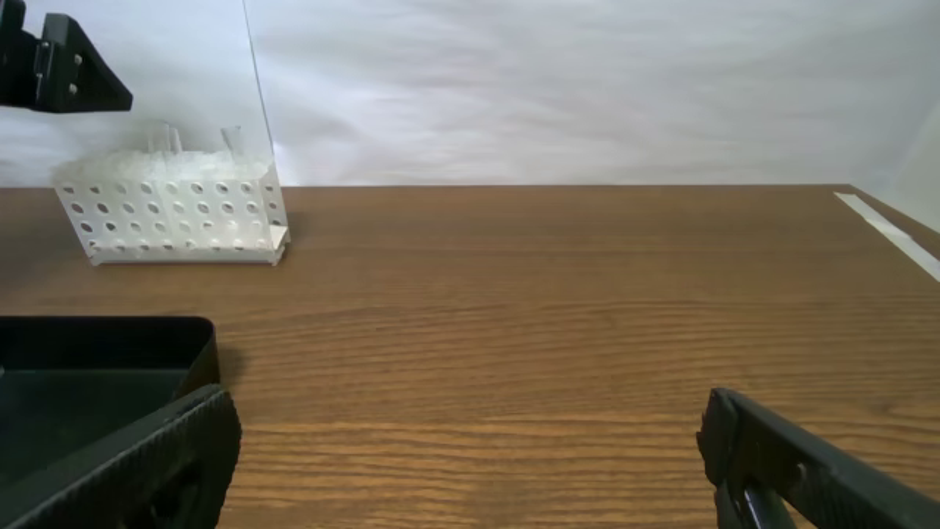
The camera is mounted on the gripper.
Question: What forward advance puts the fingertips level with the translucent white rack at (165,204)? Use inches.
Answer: 11.7

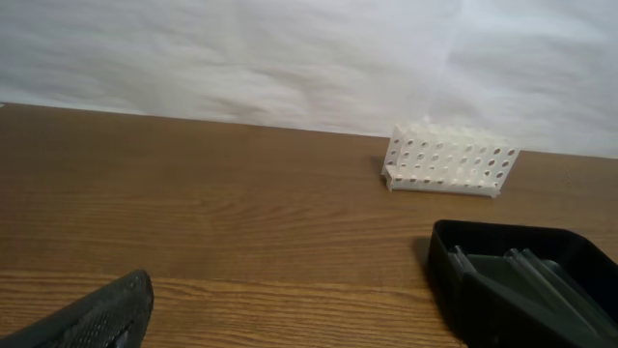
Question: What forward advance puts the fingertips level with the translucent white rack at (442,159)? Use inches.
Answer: 14.0

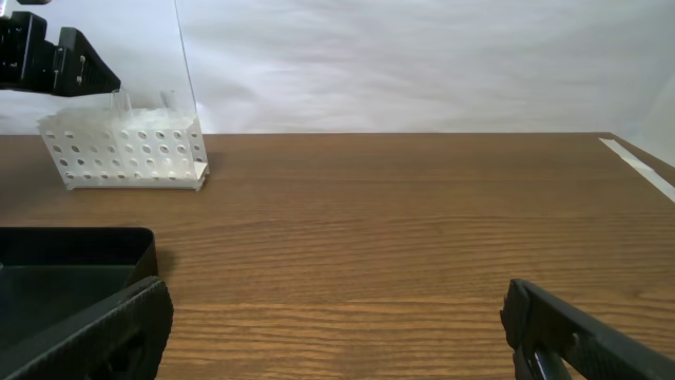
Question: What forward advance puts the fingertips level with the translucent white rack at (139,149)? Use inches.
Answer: 11.8

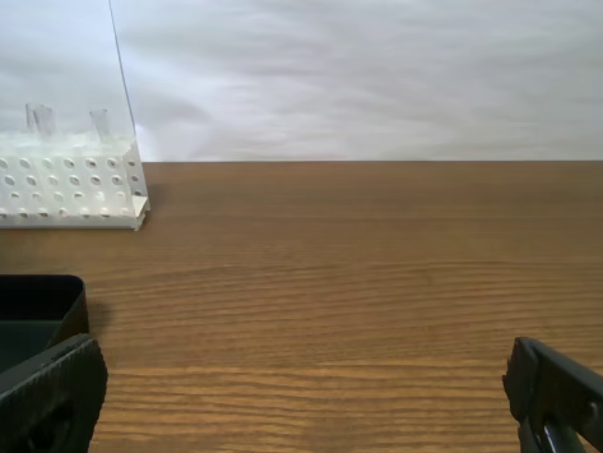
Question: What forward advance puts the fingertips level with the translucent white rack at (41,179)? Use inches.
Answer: 11.7

